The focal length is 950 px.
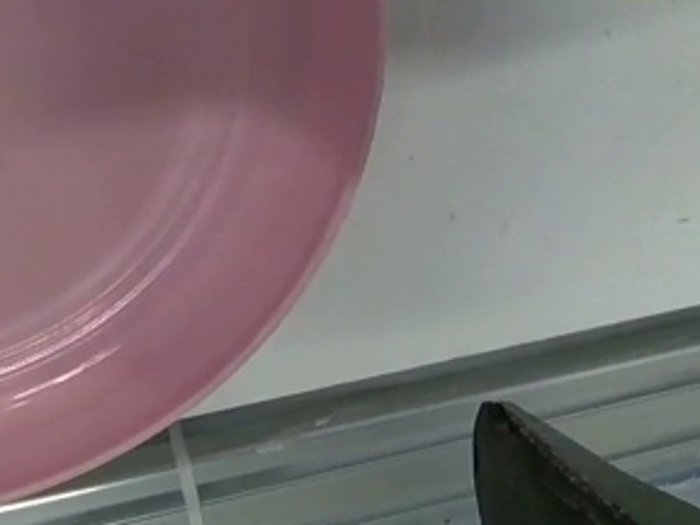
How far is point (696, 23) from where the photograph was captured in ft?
0.729

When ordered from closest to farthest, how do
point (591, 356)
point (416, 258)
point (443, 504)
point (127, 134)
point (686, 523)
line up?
point (686, 523), point (127, 134), point (416, 258), point (591, 356), point (443, 504)

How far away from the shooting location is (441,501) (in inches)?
11.93

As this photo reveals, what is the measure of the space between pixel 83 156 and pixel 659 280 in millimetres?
165

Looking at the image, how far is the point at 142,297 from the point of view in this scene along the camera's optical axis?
20.6 centimetres

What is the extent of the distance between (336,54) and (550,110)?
6.7 cm

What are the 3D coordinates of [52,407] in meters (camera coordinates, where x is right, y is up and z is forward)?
(-0.068, -0.033, 0.210)

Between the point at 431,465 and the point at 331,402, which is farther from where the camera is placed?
the point at 431,465

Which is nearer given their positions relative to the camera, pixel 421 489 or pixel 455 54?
pixel 455 54

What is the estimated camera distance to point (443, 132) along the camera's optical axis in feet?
0.716

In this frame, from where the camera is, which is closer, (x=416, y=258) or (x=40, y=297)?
(x=40, y=297)

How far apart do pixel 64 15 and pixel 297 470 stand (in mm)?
152

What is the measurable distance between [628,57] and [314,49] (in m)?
0.082

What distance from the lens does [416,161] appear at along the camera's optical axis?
22.1 centimetres

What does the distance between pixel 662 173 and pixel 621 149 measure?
0.055ft

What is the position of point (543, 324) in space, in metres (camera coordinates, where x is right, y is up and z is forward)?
(0.053, -0.017, 0.269)

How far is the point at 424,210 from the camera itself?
0.756 ft

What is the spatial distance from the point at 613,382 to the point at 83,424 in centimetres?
16.2

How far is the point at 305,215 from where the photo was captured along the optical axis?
19.3 cm

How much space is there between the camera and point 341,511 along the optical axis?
291 mm

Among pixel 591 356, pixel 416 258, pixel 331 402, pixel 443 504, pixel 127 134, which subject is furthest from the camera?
pixel 443 504

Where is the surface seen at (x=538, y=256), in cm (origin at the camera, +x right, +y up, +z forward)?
(4.8, 0.1, 25.2)

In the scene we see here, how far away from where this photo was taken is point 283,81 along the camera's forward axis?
0.184 meters
